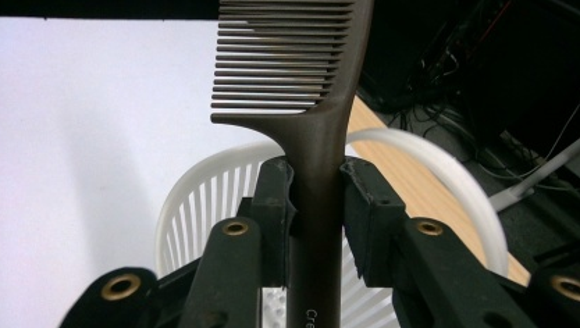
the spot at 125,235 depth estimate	20.2 cm.
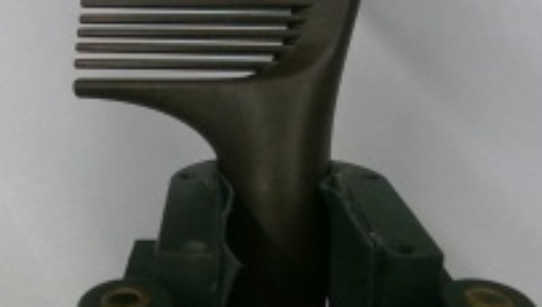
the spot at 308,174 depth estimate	8.7 cm.
